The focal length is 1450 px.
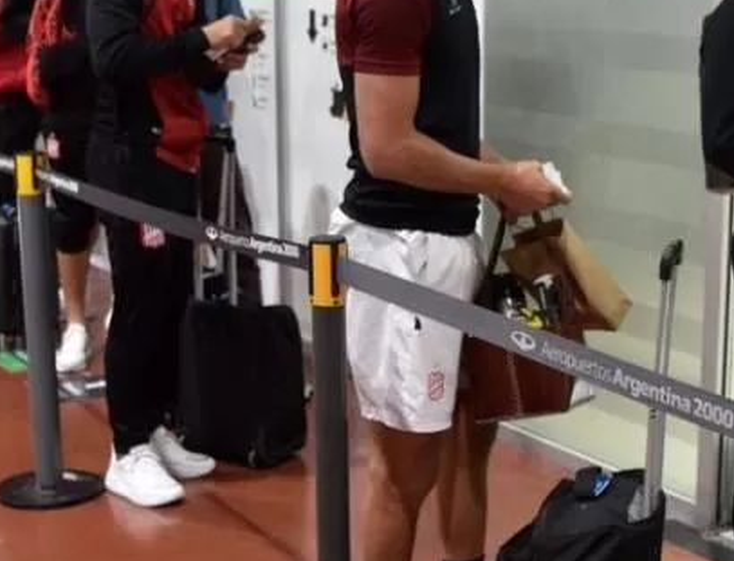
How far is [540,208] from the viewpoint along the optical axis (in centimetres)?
267

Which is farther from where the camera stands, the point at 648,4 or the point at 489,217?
the point at 489,217

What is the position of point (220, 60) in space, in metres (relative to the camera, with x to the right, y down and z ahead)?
(-0.38, -0.58, 3.92)

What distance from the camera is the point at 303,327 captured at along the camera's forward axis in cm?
599

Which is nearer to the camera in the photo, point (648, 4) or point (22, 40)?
point (648, 4)

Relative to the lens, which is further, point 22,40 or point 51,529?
point 22,40

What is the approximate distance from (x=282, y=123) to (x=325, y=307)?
322cm

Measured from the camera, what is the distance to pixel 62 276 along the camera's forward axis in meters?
5.66

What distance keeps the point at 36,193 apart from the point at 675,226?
1.70 meters

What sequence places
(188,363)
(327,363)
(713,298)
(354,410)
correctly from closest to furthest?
(327,363), (713,298), (188,363), (354,410)

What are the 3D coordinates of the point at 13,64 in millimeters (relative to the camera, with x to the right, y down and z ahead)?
(-1247, -774, 5412)

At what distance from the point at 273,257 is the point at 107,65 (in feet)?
3.67

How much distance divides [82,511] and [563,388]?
6.17 ft

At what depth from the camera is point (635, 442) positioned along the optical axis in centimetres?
430

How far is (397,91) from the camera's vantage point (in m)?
2.55

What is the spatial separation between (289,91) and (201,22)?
158cm

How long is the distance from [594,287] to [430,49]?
21.1 inches

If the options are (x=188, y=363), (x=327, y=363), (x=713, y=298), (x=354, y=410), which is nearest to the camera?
(x=327, y=363)

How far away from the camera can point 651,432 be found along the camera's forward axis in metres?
2.65

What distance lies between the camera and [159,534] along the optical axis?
4.00 meters

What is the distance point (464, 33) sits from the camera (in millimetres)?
2670

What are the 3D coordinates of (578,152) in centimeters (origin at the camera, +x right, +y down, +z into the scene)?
(63, -38, 431)

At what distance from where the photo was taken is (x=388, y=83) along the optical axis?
2.54 metres
